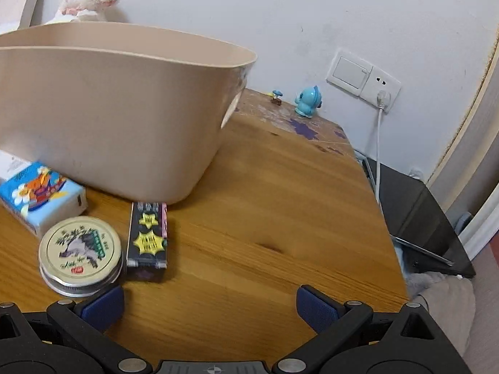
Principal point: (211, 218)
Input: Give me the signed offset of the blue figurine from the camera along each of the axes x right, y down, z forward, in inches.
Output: (7.8, -10.0, 19.2)
